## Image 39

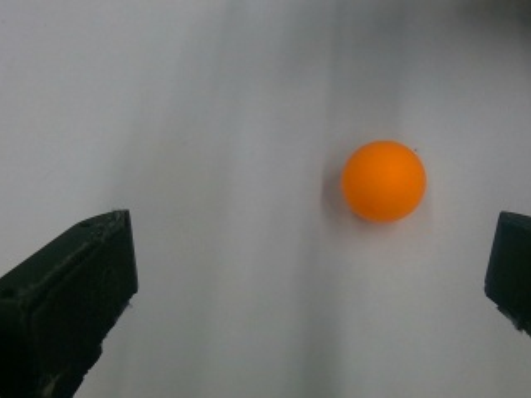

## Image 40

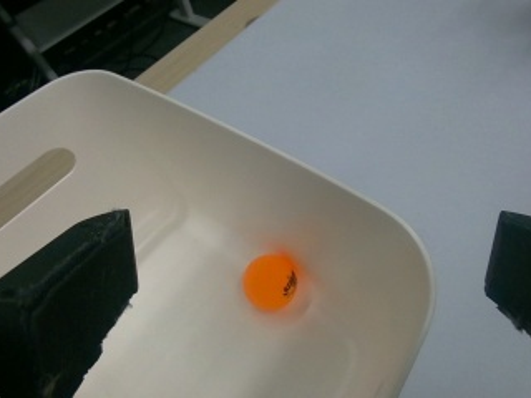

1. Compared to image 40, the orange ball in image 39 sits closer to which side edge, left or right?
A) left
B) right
B
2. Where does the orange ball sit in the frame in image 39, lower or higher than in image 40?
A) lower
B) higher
B
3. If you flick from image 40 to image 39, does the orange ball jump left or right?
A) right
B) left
A
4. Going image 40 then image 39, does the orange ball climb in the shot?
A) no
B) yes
B
